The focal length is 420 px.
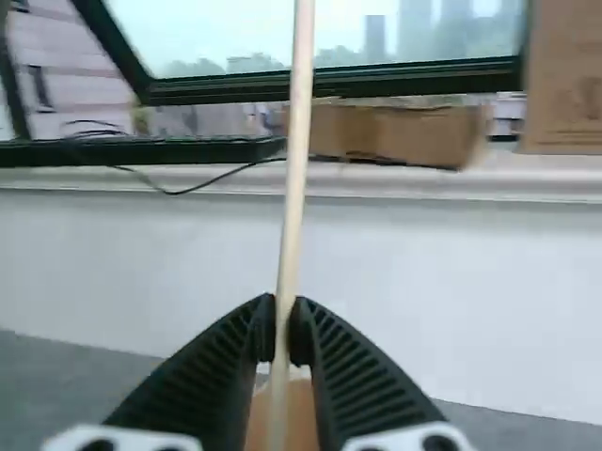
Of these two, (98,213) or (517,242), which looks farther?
(98,213)

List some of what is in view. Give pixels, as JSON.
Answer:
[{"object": "chopstick", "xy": [299, 142]}]

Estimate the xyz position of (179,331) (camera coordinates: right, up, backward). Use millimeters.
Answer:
(-171, -136, -548)

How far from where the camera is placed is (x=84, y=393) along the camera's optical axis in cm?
49.8

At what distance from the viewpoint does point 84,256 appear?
0.56m

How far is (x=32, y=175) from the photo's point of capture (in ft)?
1.63

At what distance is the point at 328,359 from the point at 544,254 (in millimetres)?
362

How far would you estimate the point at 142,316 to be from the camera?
0.56 metres

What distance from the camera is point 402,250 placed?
0.43m

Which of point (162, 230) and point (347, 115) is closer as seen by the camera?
point (347, 115)

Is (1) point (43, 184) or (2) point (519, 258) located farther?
(1) point (43, 184)

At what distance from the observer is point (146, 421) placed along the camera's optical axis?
7.8cm

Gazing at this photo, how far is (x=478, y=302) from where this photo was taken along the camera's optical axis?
0.42 m

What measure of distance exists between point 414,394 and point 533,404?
1.417 feet

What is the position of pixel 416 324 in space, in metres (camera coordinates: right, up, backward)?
(0.111, -0.105, -0.452)

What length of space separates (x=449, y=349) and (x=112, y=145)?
1.389 ft

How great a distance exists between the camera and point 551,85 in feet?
1.27

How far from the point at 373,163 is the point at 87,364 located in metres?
0.45
